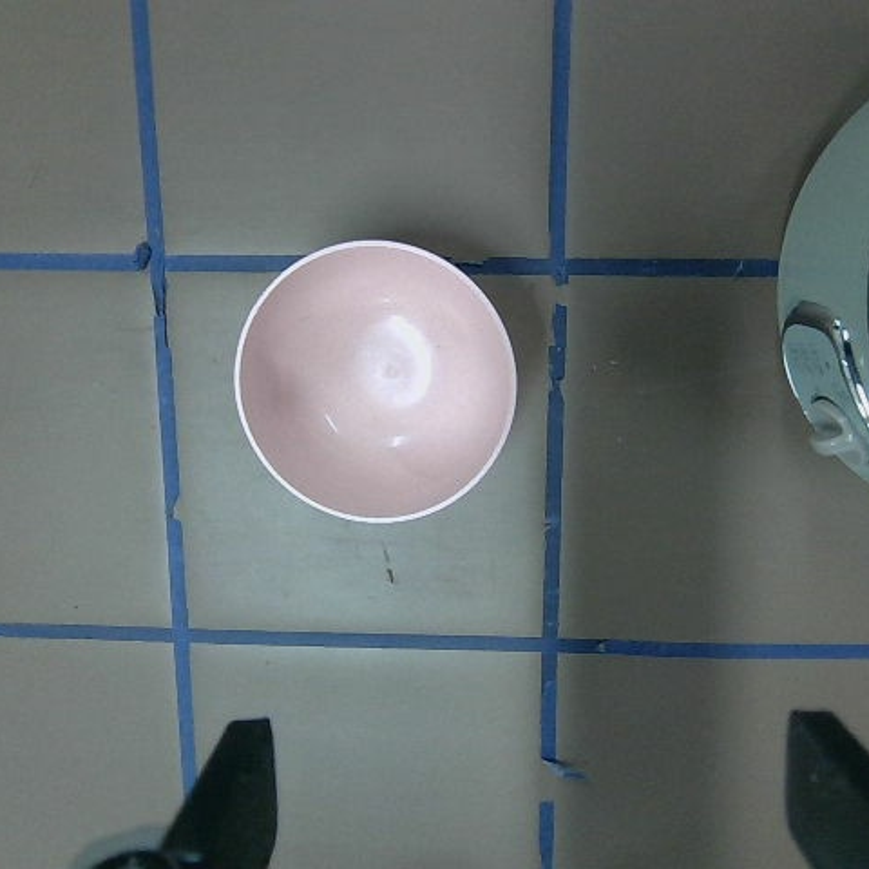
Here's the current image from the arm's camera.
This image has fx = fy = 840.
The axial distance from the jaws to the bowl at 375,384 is 35.1cm.
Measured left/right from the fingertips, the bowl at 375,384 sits 6.3cm left.
